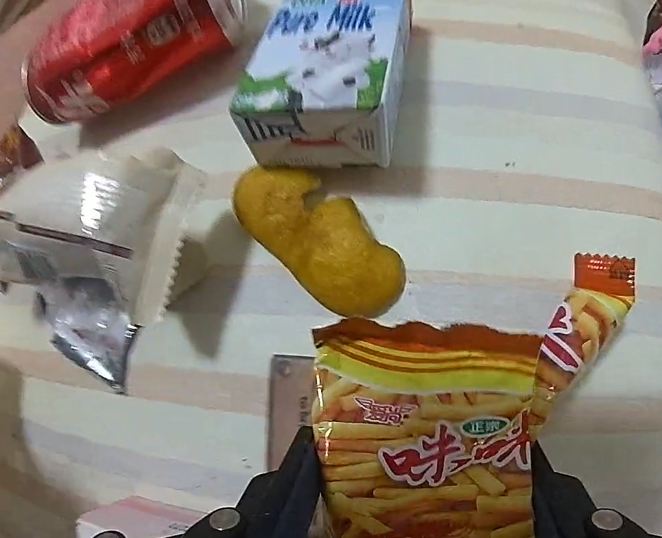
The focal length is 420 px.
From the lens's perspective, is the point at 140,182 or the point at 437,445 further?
the point at 140,182

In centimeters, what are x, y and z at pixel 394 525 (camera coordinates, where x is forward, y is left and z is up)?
(8.9, -1.3, -6.2)

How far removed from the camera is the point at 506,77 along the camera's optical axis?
143mm

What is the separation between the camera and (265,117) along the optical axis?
0.116 meters

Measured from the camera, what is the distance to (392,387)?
9.9 centimetres

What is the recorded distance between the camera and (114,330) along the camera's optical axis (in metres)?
0.149

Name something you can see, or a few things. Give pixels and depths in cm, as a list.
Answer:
- yellow bitten pastry (319, 248): 12.9 cm
- red drink can (130, 35): 13.1 cm
- white crumpled wrapper (82, 227): 11.6 cm
- torn orange fries-snack bag (439, 447): 9.2 cm

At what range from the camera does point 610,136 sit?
5.07 inches

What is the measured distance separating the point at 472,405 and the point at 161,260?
9.8cm

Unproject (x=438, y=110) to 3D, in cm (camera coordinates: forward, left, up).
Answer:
(14.4, -3.7, 5.9)

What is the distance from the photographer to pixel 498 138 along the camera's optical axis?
137 mm

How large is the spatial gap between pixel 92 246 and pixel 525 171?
0.141 meters

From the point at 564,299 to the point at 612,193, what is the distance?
1.78 inches

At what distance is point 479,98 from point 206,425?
0.495ft

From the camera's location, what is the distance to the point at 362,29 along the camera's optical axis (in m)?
0.115

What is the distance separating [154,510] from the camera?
0.124 m

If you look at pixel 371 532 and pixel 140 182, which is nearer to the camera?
pixel 371 532

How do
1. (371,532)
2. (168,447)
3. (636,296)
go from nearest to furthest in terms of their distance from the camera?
1. (371,532)
2. (636,296)
3. (168,447)
